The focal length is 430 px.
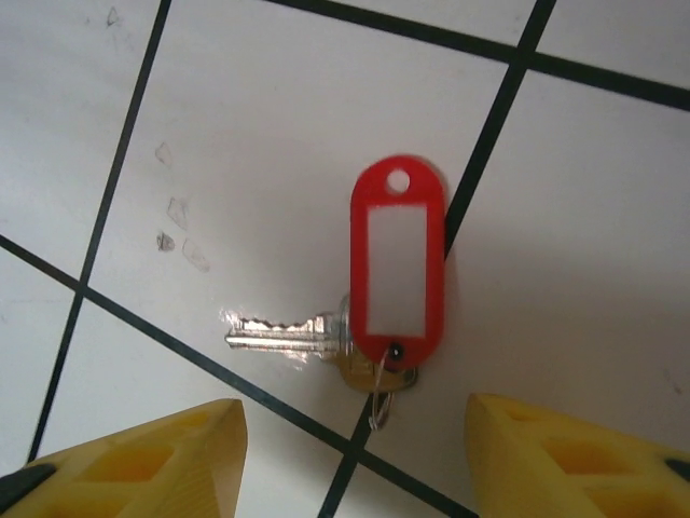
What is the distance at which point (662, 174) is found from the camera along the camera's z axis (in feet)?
0.28

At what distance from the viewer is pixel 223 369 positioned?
0.391 feet

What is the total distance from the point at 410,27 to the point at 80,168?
4.28 inches

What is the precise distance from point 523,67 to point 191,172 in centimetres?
8.9

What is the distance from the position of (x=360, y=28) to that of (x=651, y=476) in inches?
4.14

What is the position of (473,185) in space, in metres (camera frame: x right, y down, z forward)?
(0.029, -0.018, 0.096)

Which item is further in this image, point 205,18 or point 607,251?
point 205,18

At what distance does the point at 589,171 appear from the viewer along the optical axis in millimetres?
88

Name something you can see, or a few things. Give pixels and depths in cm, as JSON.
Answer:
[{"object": "white tabletop", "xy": [604, 216], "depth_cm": 8.7}, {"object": "keys", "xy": [399, 259], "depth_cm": 10.0}]

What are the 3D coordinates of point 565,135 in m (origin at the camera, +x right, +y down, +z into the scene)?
(0.047, -0.027, 0.089)

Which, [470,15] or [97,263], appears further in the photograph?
[97,263]

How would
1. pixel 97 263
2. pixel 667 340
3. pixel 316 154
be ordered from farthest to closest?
1. pixel 97 263
2. pixel 316 154
3. pixel 667 340

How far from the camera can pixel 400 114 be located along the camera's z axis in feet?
0.33

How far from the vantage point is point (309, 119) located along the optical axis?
0.11 meters

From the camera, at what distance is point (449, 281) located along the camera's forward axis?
98 millimetres

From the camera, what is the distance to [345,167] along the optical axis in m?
0.11

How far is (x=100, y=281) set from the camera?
0.13m

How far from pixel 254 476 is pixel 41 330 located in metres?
0.09
